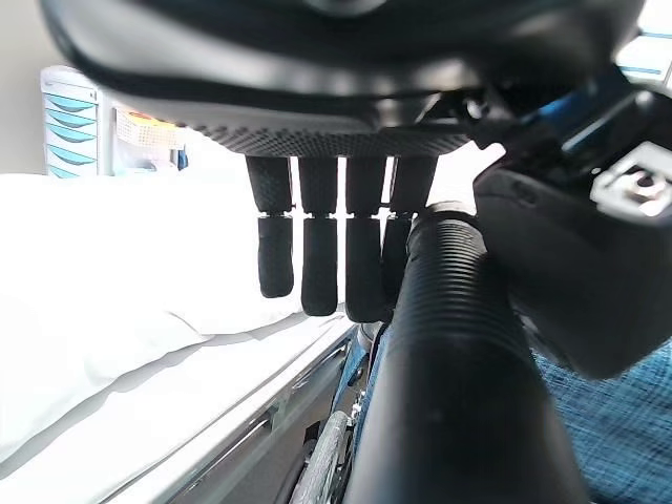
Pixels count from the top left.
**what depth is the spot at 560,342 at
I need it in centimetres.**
approx. 6.9 centimetres

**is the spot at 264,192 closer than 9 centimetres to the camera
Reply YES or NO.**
NO

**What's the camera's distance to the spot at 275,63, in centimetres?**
approx. 5.3 centimetres

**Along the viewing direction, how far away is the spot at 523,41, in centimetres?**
approx. 4.6 centimetres

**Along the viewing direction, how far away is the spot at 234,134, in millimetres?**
approx. 70 millimetres

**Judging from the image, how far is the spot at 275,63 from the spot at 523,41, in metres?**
approx. 0.038 metres

